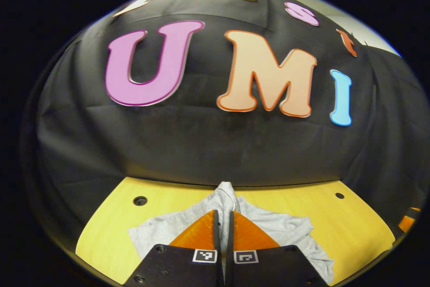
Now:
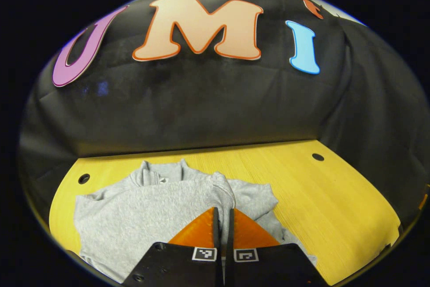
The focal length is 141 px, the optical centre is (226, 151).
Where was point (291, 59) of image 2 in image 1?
[331, 114]
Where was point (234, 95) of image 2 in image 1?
[287, 147]
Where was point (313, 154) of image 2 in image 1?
[336, 194]
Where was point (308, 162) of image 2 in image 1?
[332, 200]
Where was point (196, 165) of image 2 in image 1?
[251, 201]
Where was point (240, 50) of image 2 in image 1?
[297, 108]
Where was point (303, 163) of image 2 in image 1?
[328, 201]
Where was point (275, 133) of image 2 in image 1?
[310, 176]
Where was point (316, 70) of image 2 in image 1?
[349, 122]
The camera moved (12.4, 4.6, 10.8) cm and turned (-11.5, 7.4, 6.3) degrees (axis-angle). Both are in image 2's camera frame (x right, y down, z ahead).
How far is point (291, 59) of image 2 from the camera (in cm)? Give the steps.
Match in image 1: (331, 114)
Lens distortion: too large to triangulate
Depth by eye ≈ 32.1 cm
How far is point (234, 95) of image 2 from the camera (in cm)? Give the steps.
Match in image 1: (287, 147)
Lens distortion: too large to triangulate
Depth by eye ≈ 36.3 cm
